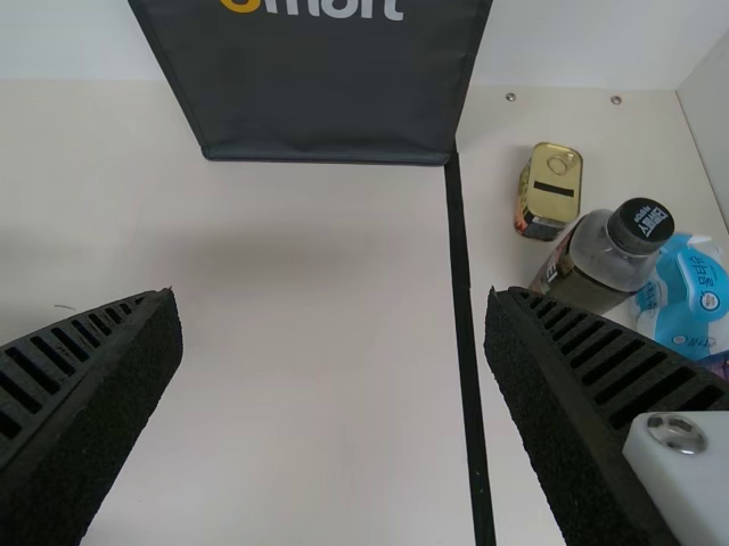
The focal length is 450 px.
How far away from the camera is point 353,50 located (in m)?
0.41

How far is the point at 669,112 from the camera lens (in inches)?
23.28

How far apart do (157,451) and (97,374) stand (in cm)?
38.2

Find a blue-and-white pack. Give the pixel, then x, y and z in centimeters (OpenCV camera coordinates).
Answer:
(686,298), at (29.7, 2.4, 41.0)

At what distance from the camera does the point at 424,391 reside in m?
0.43

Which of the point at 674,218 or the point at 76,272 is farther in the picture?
the point at 674,218

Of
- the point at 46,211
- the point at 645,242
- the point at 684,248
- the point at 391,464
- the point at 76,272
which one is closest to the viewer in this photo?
the point at 645,242

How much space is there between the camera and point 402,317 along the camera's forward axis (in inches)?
18.18

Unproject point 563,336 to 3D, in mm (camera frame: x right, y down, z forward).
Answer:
(41, 13, 92)

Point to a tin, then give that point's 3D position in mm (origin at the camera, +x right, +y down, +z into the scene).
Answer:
(550,191), at (197, -86, 475)

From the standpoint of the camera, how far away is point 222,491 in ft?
1.28

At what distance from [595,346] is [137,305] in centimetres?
9.8

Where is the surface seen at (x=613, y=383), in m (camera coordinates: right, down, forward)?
(0.043, 0.019, 0.076)

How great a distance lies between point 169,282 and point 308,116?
0.23 meters

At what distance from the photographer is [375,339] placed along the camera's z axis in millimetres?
452

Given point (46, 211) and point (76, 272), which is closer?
point (76, 272)

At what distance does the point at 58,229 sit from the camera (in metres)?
0.50

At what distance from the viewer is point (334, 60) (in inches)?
16.38

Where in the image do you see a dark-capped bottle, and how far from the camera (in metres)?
(604,257), 0.343 metres

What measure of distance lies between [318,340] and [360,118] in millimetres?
241
